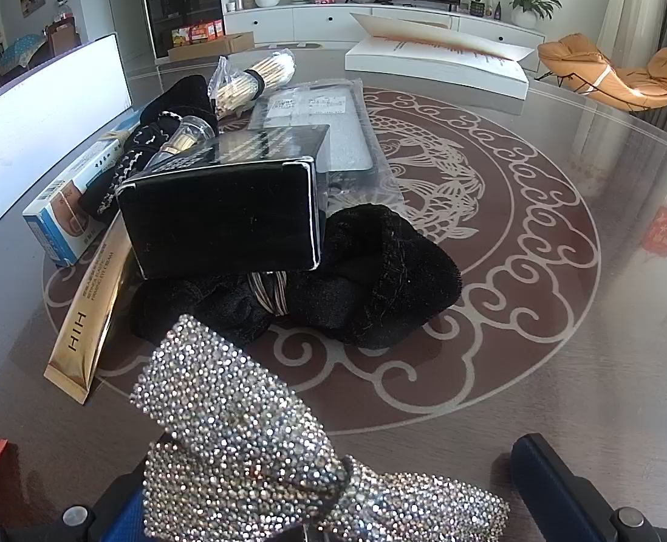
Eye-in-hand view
Prompt: Give me the direct distance from the rhinestone bow hair clip at (x=284, y=445) to the flat white box at (x=436, y=62). Roughly is fine.
Response: 16 inches

Prompt: Depth estimate for the flat white box at (x=436, y=62), please. Roughly is fine.
Response: 14 inches

Prompt: Is the rhinestone bow hair clip at (x=284, y=445) less than 4 inches from the camera? Answer yes or no.
Response: yes

Prompt: ok so the gold tube at (x=93, y=312) and the black case at (x=223, y=220), which one is further away from the camera in this shot
Response: the gold tube

Prompt: I want to know how far pixel (x=557, y=387) is from the camera. Roughly is fine.
Response: 5 inches

Prompt: the depth at pixel (x=370, y=9)? Roughly is fine.
Response: 87 inches

